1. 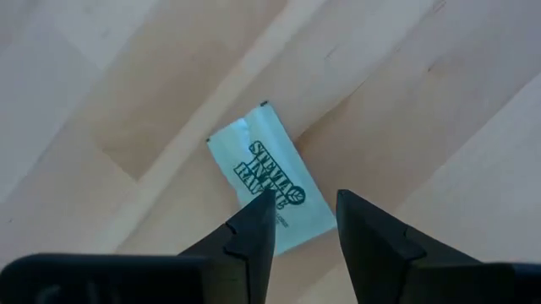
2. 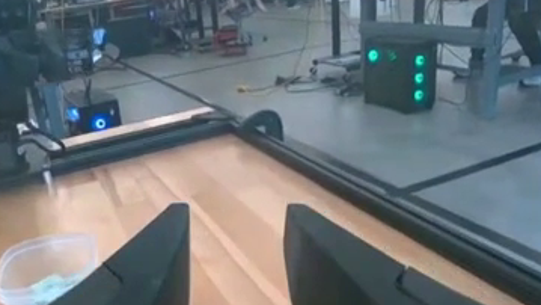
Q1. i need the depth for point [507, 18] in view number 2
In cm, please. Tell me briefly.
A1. Depth: 382.6 cm.

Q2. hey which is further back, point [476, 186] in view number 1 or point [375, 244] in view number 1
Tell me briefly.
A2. Point [476, 186] in view number 1, by depth.

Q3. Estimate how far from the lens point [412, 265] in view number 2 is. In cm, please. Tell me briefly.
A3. Maybe 45.1 cm.

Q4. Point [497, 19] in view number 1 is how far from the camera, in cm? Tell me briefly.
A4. Roughly 11.2 cm.

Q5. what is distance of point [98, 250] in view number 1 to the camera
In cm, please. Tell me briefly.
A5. Approximately 13.6 cm.

